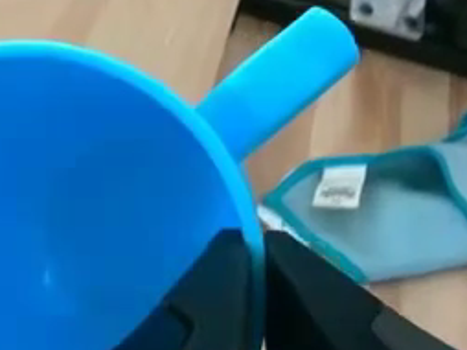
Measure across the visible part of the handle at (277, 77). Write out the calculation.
True size ≈ 1.7 cm
Edge pixels: (255, 52), (304, 108)
Size in the image = sqrt((304 - 255)^2 + (108 - 52)^2) = 74 px
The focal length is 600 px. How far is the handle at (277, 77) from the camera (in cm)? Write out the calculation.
Distance from the camera = focal length * true size / size in the image = 600 * 1.7 / 74 = 13.8 cm
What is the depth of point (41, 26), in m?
0.36
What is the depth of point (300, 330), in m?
0.07
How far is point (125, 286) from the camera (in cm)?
14.6
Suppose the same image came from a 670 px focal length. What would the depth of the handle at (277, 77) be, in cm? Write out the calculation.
Distance from the camera = focal length * true size / size in the image = 670 * 1.7 / 74 = 15.4 cm
